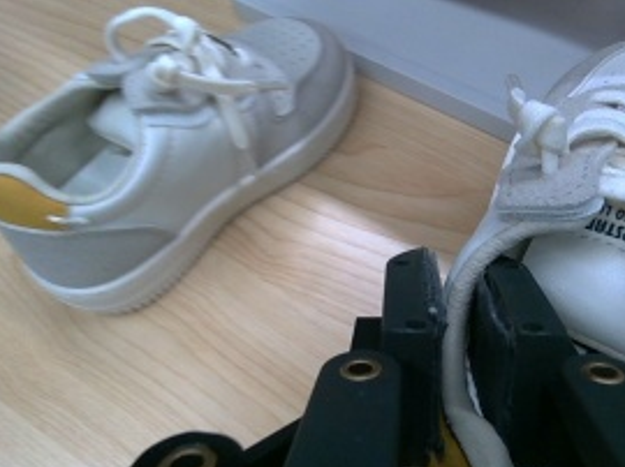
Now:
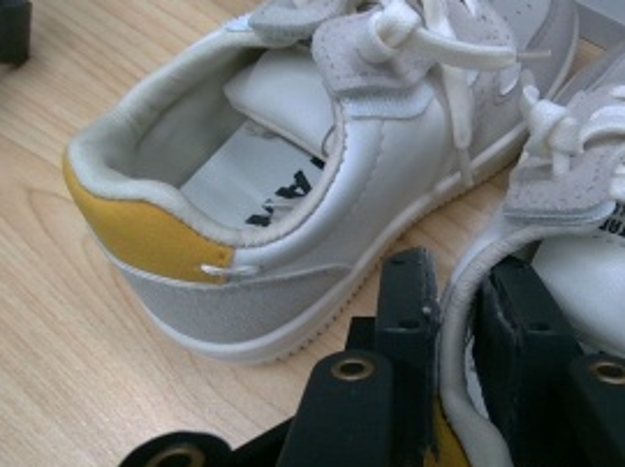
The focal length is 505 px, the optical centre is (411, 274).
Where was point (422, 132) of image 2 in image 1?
[206, 137]
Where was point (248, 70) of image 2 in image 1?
[99, 106]
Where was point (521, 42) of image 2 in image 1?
[292, 82]
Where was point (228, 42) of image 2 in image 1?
[78, 87]
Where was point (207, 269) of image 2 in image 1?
[52, 219]
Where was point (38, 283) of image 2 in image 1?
out of view
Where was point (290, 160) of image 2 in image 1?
hidden
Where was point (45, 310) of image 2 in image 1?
out of view
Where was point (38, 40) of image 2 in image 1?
out of view
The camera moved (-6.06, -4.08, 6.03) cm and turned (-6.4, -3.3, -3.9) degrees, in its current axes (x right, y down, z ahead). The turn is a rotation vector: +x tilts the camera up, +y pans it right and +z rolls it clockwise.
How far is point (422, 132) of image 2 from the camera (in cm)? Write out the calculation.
Same point in image 1: (206, 137)
Lens distortion: small
Without the rotation = (206, 137) rotated by (6.4, 3.3, 3.9) degrees = (244, 65)
Parallax in x = 244 - 422 = -178 px
Pixels from centre = 244 - 411 = -167 px
Depth = (focal length · move right - pixels from centre · move ahead) / parallax = (505 · (-6.06) - (-167) · 6.03) / (-178) = (-3060.3 - (-1007.01)) / (-178) = -2053.29 / (-178) = 11.5 cm
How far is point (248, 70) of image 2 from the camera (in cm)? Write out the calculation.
Same point in image 1: (99, 106)
Lens distortion: small
Without the rotation = (99, 106) rotated by (6.4, 3.3, 3.9) degrees = (139, 27)
Parallax in x = 139 - 248 = -109 px
Pixels from centre = 139 - 411 = -272 px
Depth = (focal length · move right - pixels from centre · move ahead) / parallax = (505 · (-6.06) - (-272) · 6.03) / (-109) = (-3060.3 - (-1640.16)) / (-109) = -1420.14 / (-109) = 13.0 cm
